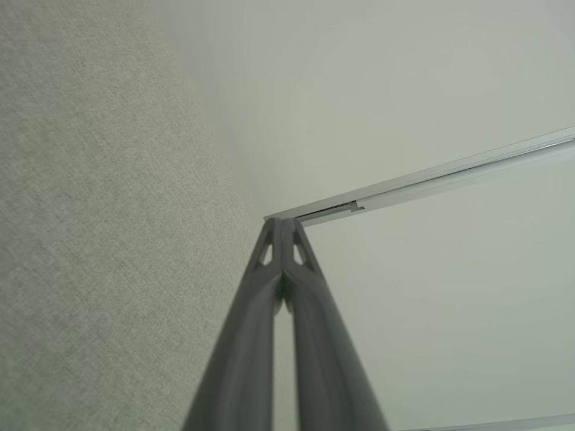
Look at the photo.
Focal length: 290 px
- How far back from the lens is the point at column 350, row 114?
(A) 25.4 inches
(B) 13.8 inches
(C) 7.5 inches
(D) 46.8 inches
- (A) 25.4 inches
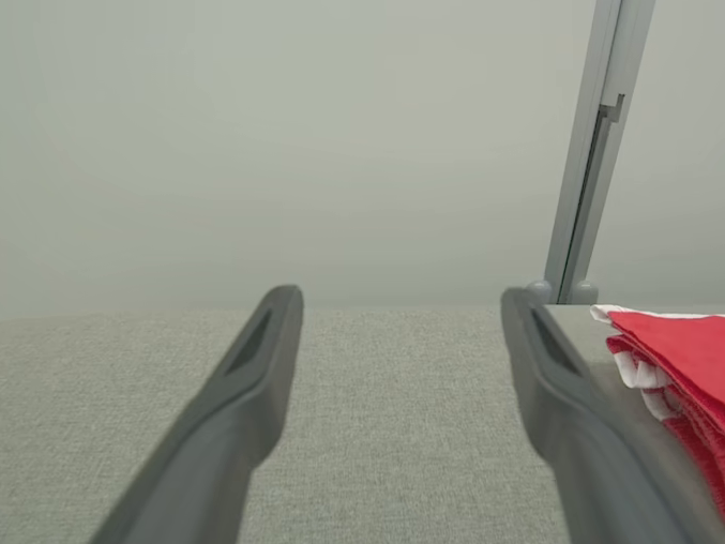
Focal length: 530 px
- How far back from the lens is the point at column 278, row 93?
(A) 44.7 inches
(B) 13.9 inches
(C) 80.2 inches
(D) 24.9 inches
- (D) 24.9 inches
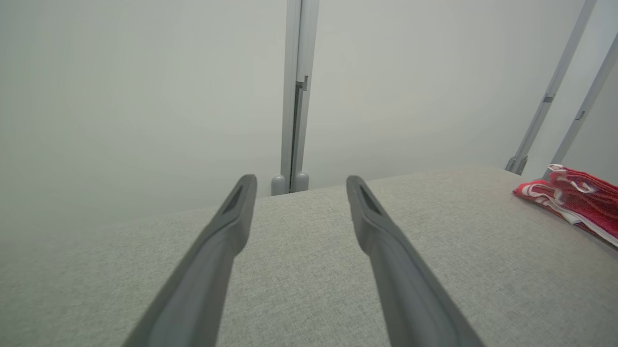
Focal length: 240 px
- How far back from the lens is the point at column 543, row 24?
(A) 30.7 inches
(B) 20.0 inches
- (A) 30.7 inches
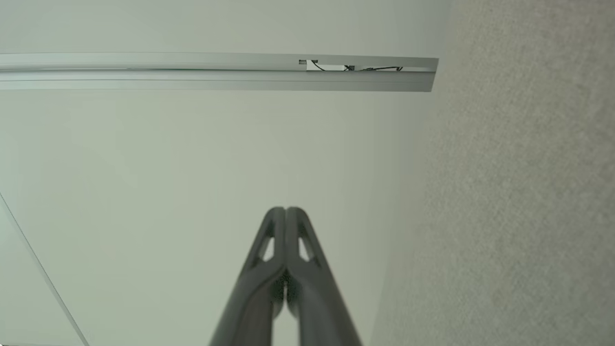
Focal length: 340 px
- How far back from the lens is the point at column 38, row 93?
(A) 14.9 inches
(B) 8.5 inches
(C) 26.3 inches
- (C) 26.3 inches
